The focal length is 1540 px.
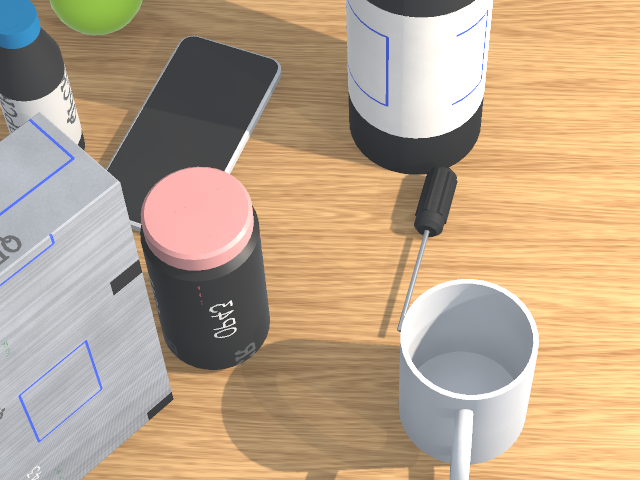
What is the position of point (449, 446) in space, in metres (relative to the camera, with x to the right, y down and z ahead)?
(0.073, 0.117, 0.872)

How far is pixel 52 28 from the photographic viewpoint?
107.8 centimetres

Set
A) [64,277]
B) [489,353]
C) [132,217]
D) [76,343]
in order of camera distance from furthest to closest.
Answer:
1. [132,217]
2. [489,353]
3. [76,343]
4. [64,277]

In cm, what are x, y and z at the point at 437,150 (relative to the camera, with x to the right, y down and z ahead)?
(7.5, -5.7, 98.2)

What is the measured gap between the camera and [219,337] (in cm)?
88.9

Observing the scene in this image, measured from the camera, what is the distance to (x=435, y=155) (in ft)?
3.234

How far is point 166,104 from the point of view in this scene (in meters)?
1.028

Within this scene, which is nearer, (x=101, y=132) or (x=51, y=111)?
(x=51, y=111)

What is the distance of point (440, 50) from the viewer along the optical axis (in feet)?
2.944

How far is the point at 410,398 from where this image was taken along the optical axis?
2.816ft

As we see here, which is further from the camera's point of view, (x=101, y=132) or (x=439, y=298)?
(x=101, y=132)

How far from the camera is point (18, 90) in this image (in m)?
0.934

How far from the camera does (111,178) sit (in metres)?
0.726

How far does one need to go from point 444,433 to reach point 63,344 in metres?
0.222

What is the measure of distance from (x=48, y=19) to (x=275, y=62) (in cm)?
16.9

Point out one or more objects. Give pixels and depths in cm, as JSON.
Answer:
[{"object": "mug", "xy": [466, 359], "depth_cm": 92.3}, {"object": "bottle", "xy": [33, 72], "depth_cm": 92.8}]

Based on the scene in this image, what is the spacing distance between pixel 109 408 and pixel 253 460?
0.303ft

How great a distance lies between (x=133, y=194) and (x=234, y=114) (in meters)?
0.089
